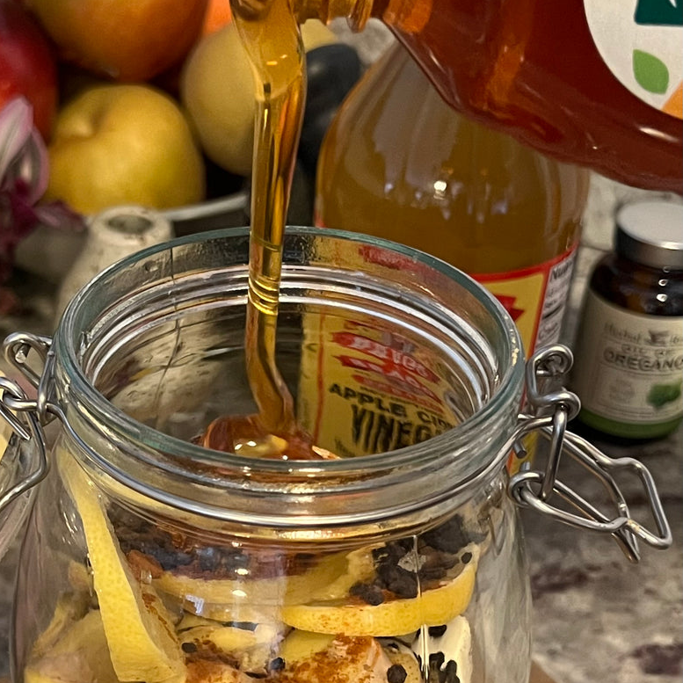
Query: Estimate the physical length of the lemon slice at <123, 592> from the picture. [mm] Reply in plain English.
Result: About 63 millimetres, I think.
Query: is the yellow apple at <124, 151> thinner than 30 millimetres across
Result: No
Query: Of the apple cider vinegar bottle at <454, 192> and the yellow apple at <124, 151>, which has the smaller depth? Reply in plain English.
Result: The apple cider vinegar bottle is closer to the camera.
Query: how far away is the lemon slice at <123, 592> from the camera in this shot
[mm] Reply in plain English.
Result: That's 440 millimetres.
